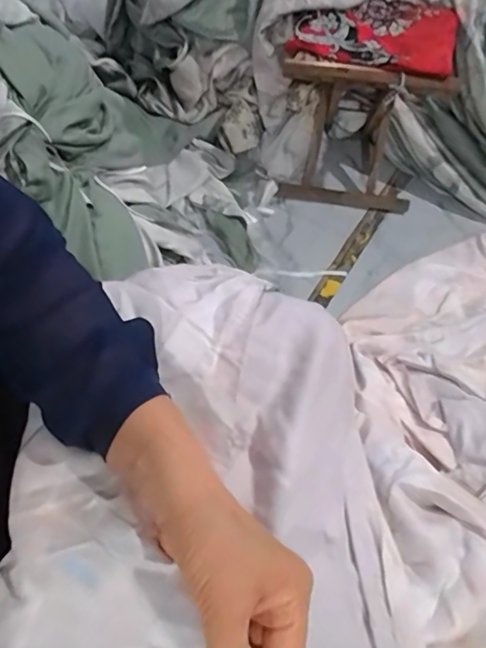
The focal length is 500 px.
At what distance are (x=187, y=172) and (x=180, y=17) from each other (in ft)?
1.06

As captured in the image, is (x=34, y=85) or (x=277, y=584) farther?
(x=34, y=85)

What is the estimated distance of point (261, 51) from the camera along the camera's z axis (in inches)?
41.86

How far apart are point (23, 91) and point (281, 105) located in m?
0.55

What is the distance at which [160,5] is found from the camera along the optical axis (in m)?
1.12

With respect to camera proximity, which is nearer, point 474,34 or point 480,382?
point 480,382

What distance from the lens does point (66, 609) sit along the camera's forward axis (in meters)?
0.29

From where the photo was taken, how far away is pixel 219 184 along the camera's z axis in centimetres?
112.3

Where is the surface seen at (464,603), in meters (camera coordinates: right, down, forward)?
(0.255, 0.323, 0.576)

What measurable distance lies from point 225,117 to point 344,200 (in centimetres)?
34.1

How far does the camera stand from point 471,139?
1.13 m

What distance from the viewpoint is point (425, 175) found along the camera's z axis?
46.03 inches

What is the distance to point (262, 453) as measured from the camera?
0.39 m

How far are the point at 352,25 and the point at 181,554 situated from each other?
104.0 cm

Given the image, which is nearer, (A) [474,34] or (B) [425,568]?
(B) [425,568]

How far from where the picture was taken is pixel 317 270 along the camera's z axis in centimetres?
104.1

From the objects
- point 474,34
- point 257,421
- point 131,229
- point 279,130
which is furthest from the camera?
point 279,130

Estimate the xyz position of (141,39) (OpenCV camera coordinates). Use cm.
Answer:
(-25.3, -69.8, 127.1)

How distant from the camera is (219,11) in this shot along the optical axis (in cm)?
106.1

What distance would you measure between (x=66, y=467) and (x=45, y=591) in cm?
7.9

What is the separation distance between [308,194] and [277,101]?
0.21 m

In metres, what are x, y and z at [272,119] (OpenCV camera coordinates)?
(0.064, -0.454, 1.150)

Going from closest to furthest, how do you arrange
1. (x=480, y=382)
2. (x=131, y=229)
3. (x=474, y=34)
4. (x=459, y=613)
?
(x=459, y=613), (x=480, y=382), (x=131, y=229), (x=474, y=34)
